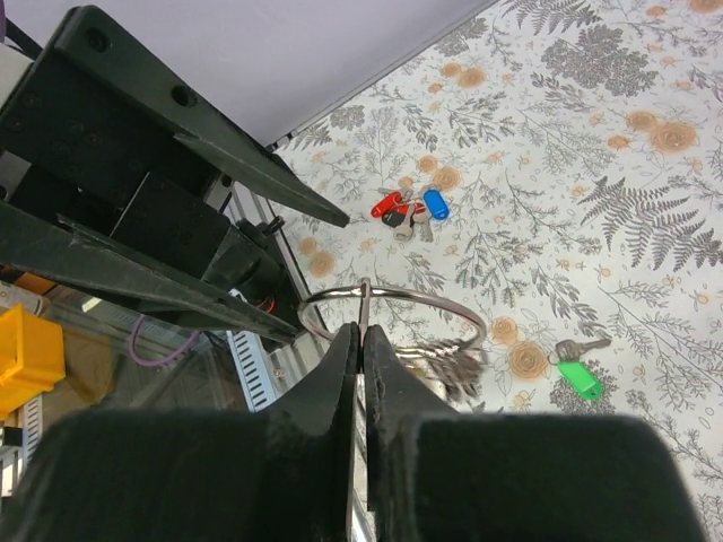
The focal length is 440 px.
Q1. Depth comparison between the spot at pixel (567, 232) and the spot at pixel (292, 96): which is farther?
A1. The more distant is the spot at pixel (292, 96).

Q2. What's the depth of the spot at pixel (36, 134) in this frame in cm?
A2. 16.1 centimeters or so.

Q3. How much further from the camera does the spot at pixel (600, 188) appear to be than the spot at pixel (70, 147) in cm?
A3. It's 34.2 centimeters deeper.

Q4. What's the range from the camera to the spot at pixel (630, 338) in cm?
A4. 43.5 centimeters or so.

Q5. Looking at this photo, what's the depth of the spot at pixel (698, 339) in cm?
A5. It's 41.4 centimeters away.

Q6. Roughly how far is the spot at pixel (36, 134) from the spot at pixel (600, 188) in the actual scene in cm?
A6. Roughly 52.9 centimeters.

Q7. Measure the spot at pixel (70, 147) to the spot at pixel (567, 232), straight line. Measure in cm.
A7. About 48.0 centimeters apart.

